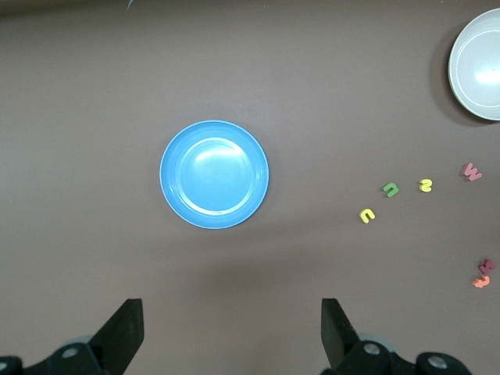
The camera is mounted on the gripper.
To center the blue plate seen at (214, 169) on the tool axis, the gripper moves 6cm left and 7cm up.
In this image, the depth of the blue plate is roughly 56cm.
